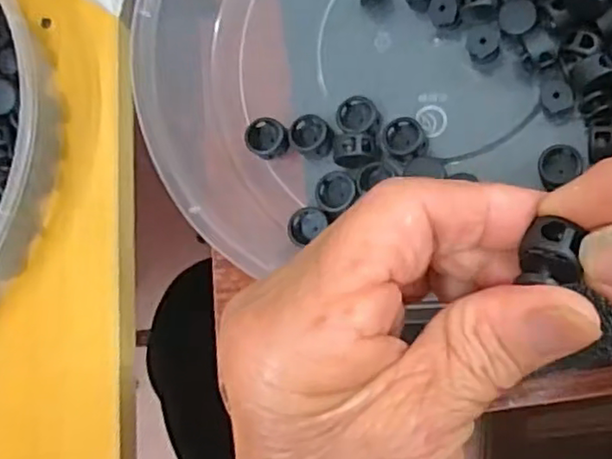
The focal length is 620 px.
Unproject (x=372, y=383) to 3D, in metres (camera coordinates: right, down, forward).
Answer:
(0.015, 0.032, 0.133)

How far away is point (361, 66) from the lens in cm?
27.6

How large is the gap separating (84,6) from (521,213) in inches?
11.21

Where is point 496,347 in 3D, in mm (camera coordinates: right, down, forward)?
(45, 28, 141)

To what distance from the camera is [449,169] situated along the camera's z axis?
0.809 ft

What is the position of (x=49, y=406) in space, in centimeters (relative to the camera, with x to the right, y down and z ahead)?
(-10.8, 7.9, 32.6)

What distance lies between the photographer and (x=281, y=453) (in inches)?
5.13

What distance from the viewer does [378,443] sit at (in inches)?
5.05

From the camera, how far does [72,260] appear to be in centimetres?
32.7

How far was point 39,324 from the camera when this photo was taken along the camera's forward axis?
0.329 metres

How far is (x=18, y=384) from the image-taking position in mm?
331

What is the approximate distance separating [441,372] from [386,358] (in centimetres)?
1.5

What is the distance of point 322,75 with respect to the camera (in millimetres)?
282

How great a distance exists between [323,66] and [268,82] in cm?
2.8

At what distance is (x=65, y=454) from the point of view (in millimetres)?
322

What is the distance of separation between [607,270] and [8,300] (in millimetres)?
285

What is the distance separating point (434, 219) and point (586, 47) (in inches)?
5.21

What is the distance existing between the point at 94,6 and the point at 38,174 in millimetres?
91
